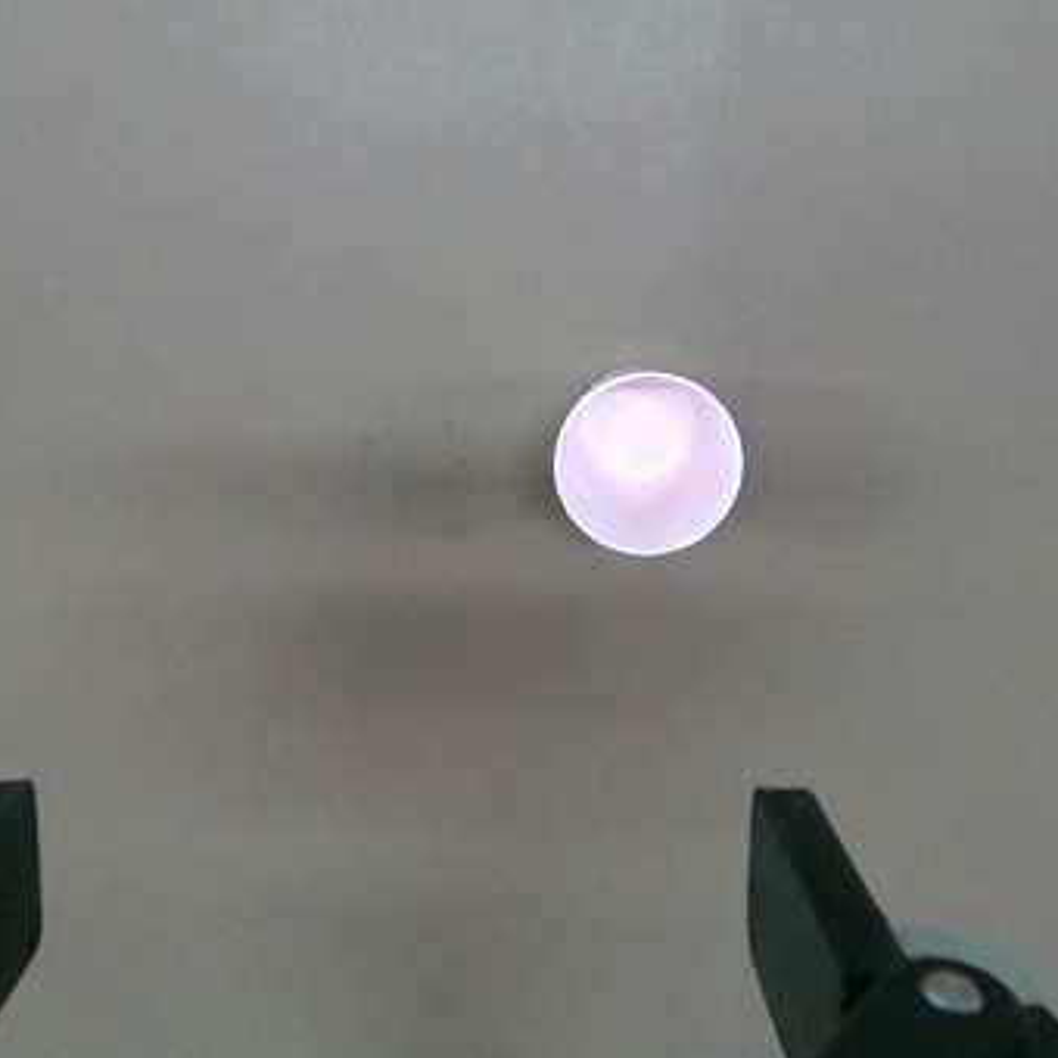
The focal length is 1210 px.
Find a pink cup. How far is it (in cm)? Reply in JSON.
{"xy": [648, 452], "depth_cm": 55.4}
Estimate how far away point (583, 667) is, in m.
0.59
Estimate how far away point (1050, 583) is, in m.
0.57
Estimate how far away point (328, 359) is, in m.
0.57
